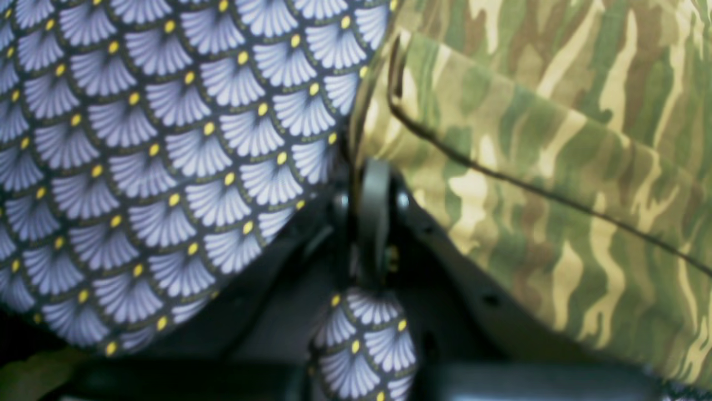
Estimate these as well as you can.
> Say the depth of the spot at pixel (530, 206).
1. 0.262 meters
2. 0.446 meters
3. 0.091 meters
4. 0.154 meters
4
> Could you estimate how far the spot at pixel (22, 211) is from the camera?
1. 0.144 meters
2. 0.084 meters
1
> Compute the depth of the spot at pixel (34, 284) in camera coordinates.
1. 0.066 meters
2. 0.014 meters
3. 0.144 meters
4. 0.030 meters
3
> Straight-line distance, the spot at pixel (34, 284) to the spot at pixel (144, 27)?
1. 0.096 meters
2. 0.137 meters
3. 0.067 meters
2
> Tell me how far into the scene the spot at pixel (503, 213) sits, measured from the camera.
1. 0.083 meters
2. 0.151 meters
2
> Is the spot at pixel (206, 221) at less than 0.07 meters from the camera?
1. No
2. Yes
1
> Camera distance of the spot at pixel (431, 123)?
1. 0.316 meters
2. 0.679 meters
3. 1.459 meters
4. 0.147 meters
4
